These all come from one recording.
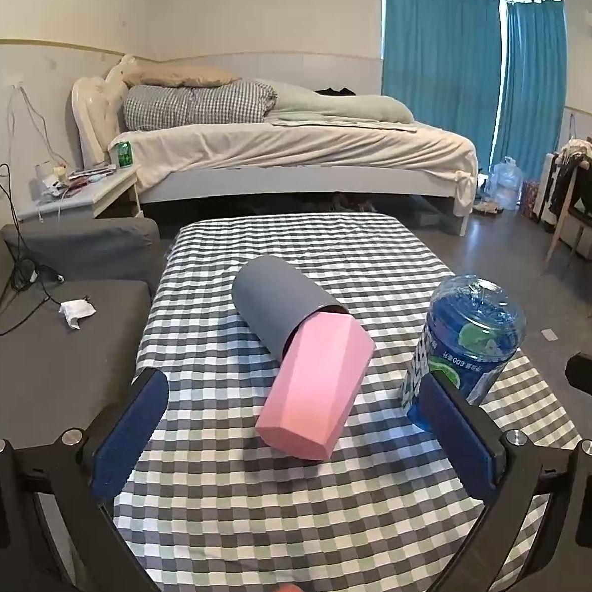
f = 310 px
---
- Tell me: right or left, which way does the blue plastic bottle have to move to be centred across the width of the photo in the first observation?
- Left.
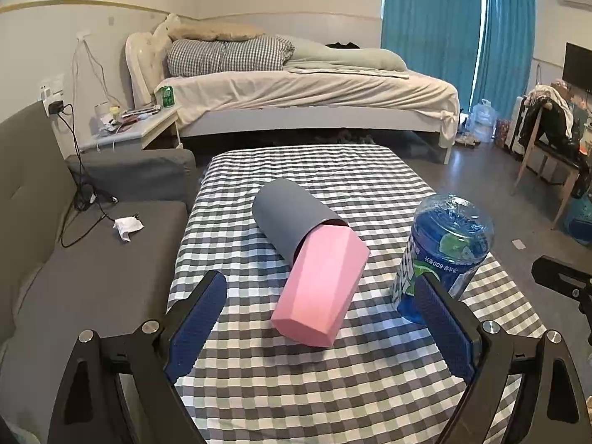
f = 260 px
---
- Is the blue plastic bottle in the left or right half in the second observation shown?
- Right.
